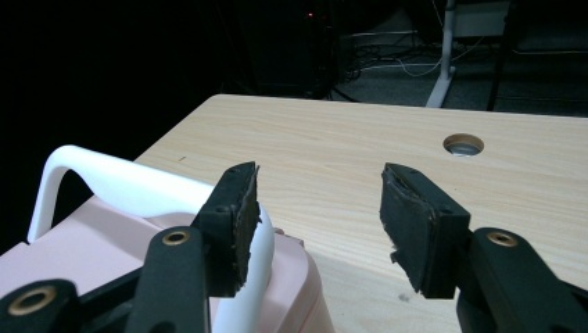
farther one between the point at x=229, y=111 and the point at x=578, y=106 - The point at x=578, y=106
true distance the point at x=197, y=235 to the point at x=339, y=275 - 27.4 centimeters
closer one (the point at x=339, y=275, the point at x=197, y=235) - The point at x=197, y=235
camera range to the point at x=316, y=246 - 34.7 centimeters
dist the point at x=218, y=261 to the point at x=316, y=246 - 28.6 centimeters
the point at x=560, y=93 or the point at x=218, y=261 in front - The point at x=218, y=261
